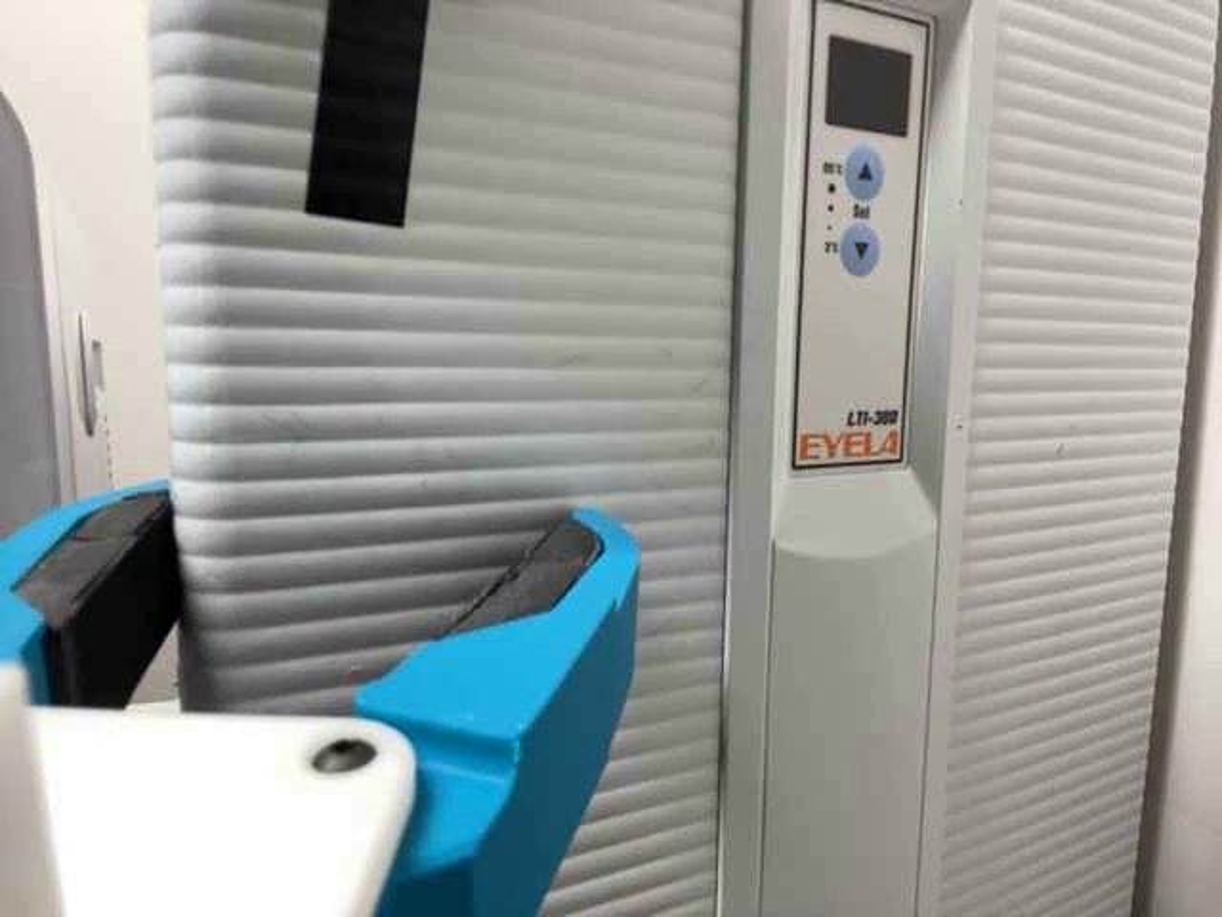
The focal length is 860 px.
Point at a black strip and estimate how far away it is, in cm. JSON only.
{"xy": [375, 37], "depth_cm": 12.4}
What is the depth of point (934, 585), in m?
0.187
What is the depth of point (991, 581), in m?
0.201
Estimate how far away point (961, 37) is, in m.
0.169
